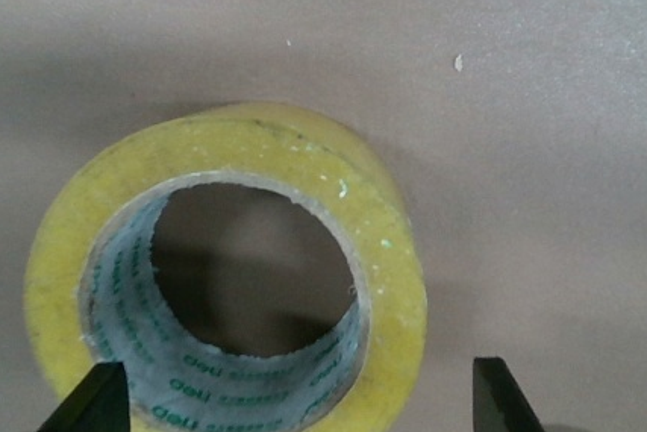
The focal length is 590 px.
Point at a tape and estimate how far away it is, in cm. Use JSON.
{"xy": [223, 423], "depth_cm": 17.0}
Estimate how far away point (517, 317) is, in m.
0.195
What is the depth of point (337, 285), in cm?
19.8
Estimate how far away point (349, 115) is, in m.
0.187
